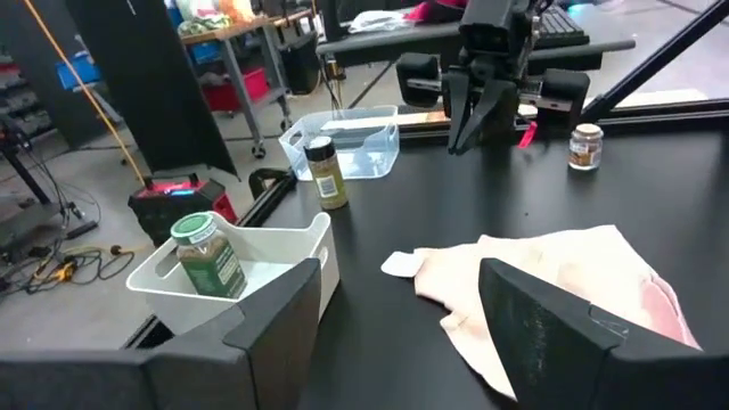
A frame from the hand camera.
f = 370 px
From the fingertips, the nearer of the green-lidded jar at column 206, row 255 and the dark-lidded spice jar at column 320, row 152 is the green-lidded jar.
